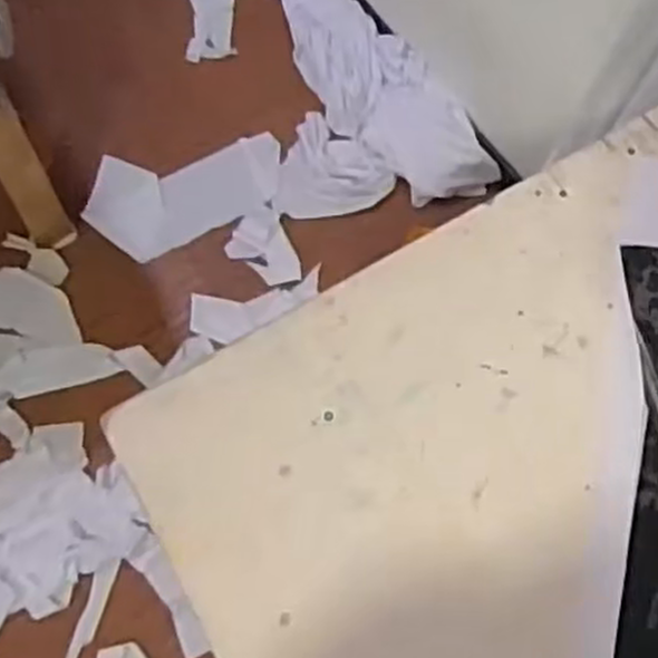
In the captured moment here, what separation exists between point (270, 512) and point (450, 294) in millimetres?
205

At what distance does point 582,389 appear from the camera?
2.113ft

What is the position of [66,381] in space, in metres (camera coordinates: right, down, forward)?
(-0.433, 0.081, 1.535)

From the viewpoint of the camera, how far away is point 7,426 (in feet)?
4.901

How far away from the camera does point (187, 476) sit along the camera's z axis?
0.618 m

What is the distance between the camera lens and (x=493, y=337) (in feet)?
2.164

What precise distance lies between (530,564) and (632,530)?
0.075m

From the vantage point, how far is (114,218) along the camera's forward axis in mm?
1654

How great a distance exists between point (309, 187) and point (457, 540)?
3.784 ft

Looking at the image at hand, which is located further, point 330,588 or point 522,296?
point 522,296

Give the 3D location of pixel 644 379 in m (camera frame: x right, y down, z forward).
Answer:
(0.233, 0.037, 0.636)

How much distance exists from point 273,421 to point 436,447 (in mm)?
116

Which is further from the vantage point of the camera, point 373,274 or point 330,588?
point 373,274

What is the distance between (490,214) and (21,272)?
1.123 meters

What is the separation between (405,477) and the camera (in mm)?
621

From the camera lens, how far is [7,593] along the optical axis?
1.400 m

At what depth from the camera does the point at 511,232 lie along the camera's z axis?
694 mm

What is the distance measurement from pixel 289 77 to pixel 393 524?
1.373 m

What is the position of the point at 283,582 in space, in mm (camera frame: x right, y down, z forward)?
(-27, 160, 596)

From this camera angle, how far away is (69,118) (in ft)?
5.886
